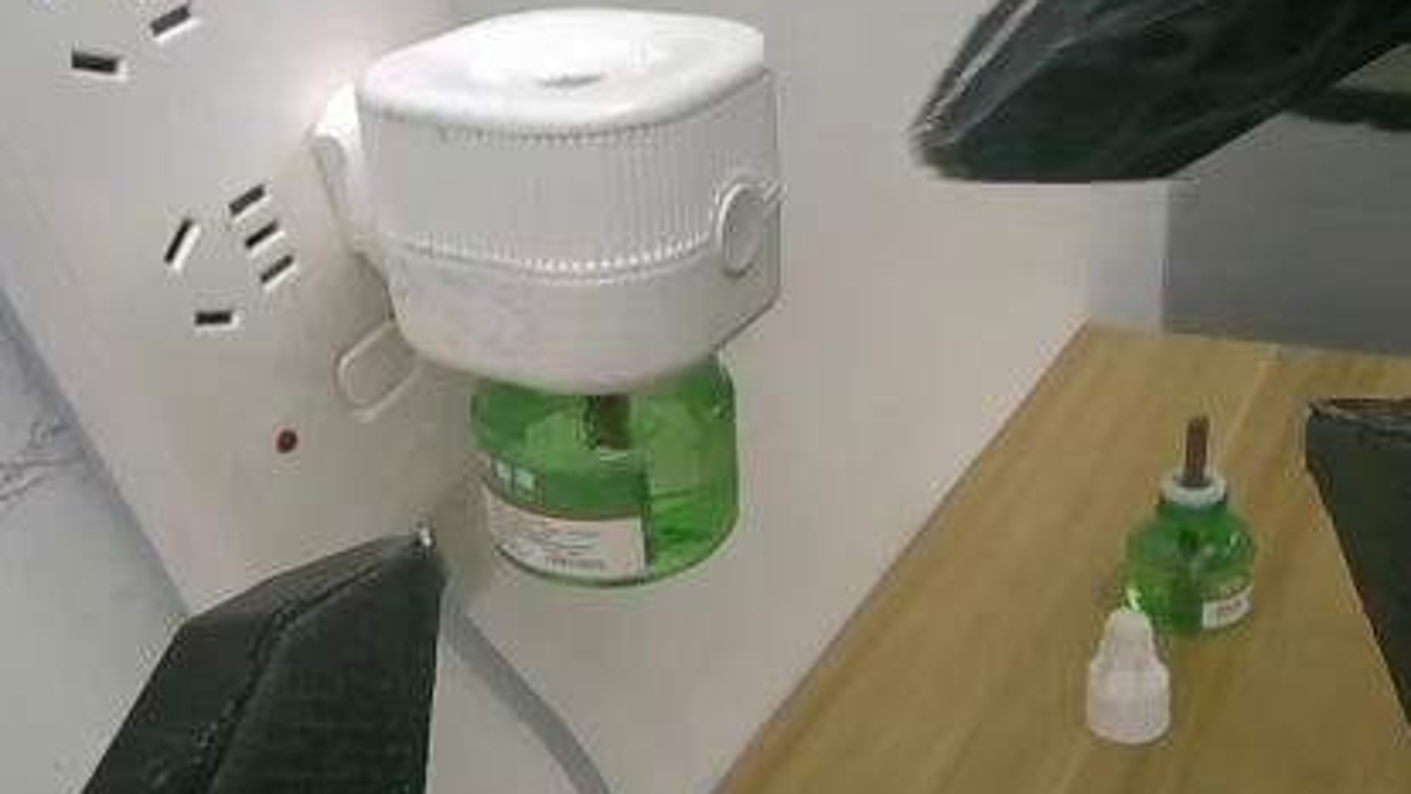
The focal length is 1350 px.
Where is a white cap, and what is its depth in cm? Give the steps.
Position in the image: (1129, 686)
Edge pixels: (1128, 608), (1128, 741)
Apparent span = 741 - 608 = 133 px
True span: about 4.3 cm
Depth = focal length * true span / apparent span = 1350 * 4.3 / 133 = 43.6 cm
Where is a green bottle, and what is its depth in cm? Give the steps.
Position in the image: (1191, 553)
Edge pixels: (1140, 524), (1245, 524)
Apparent span = 1245 - 1140 = 105 px
True span: about 3.4 cm
Depth = focal length * true span / apparent span = 1350 * 3.4 / 105 = 43.7 cm
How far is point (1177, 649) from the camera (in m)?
0.464
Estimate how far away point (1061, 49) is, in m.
0.151
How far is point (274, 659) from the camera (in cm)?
7.7
